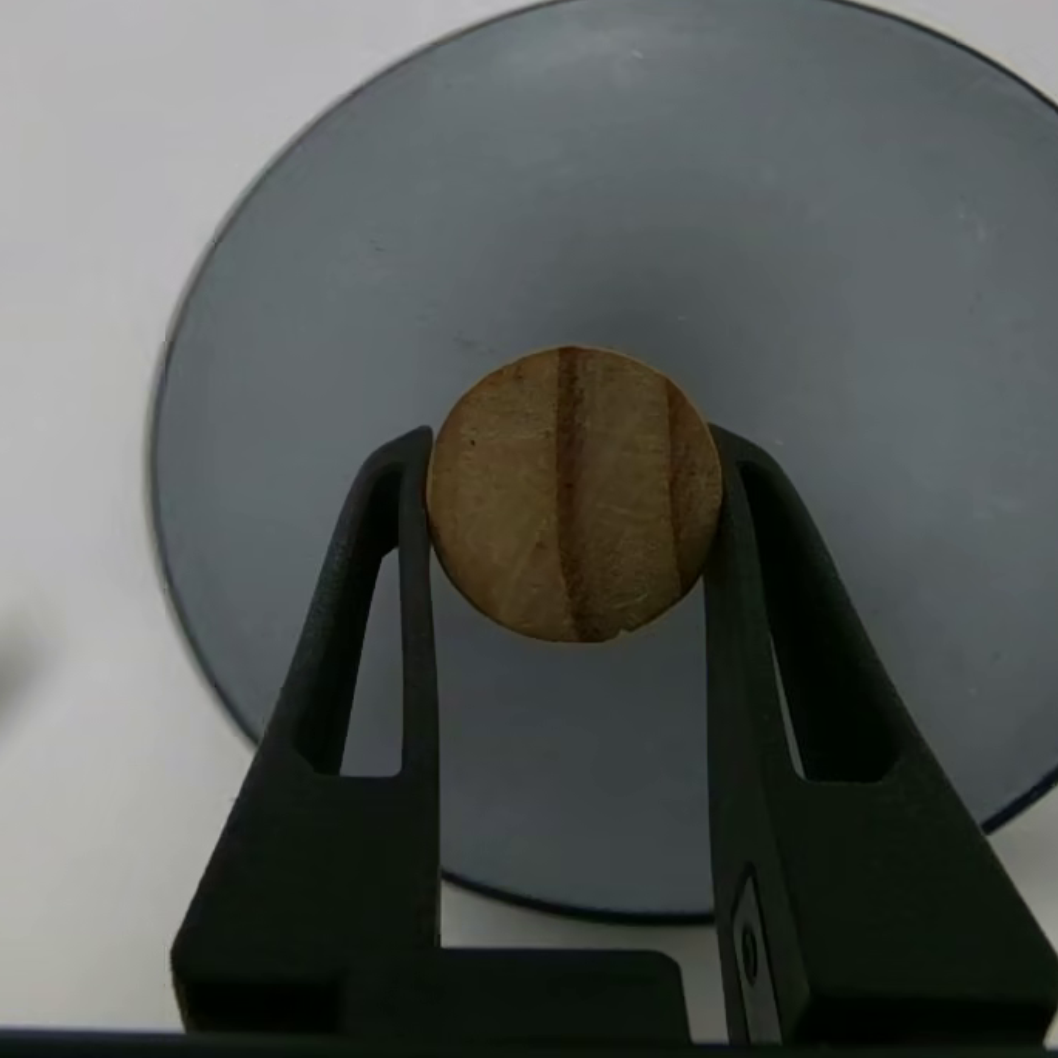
Distance of the nut near <575, 495> from the lens, in inches? Answer in JSON.

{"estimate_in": 4.7}

Find the true width of the nut near <575, 495>. [inches] Answer in JSON.

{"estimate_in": 1.4}

Distance from the nut near <575, 495> to the plate near <942, 301>, in inches? Answer in JSON.

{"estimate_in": 6.3}

